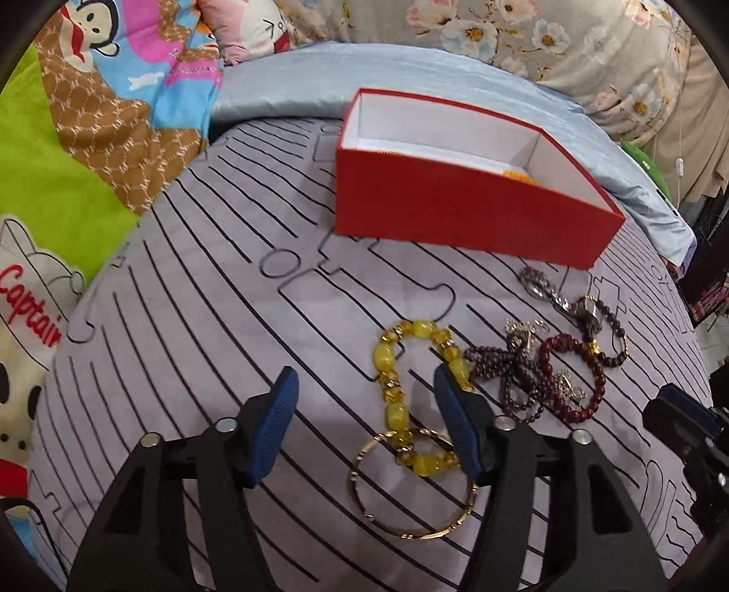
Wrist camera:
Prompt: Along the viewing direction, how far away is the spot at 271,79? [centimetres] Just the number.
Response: 36.0

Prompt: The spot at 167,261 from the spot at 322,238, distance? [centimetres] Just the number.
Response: 11.6

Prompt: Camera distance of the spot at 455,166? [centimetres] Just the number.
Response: 13.9

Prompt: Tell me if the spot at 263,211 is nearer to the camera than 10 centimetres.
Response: no

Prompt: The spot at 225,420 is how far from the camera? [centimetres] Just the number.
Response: 7.4

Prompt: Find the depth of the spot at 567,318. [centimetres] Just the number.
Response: 16.7

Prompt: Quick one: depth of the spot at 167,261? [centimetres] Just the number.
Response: 16.3

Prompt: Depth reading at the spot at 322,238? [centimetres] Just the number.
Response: 18.9

